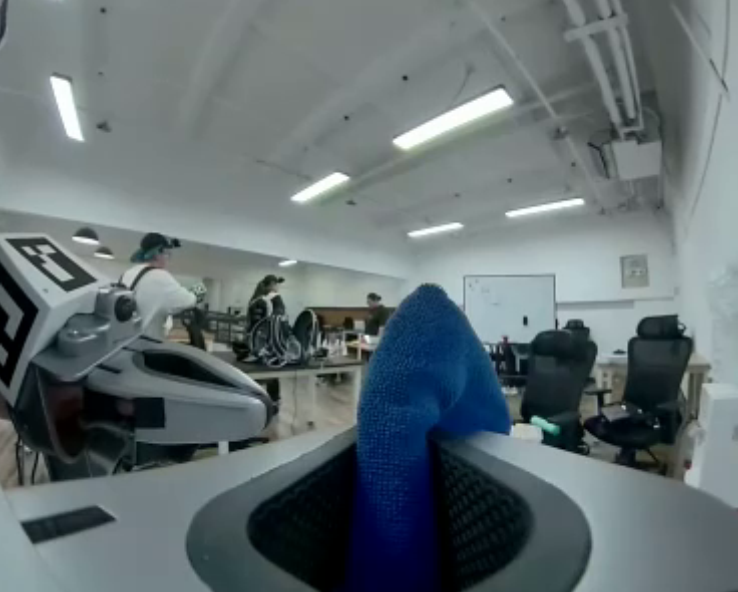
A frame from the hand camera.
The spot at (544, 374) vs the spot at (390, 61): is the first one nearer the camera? yes
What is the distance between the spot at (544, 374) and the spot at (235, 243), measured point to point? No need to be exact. About 517 centimeters apart.
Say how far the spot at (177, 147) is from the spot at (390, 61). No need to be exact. The distance is about 388 centimeters.
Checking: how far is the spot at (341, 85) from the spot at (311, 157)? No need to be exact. I'd say 175 centimeters.
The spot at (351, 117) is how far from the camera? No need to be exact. Around 356 centimeters.
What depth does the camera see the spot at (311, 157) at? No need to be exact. Looks like 464 centimeters.
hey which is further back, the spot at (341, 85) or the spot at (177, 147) The spot at (177, 147) is farther.
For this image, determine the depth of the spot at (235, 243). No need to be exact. The depth is 525 centimeters.
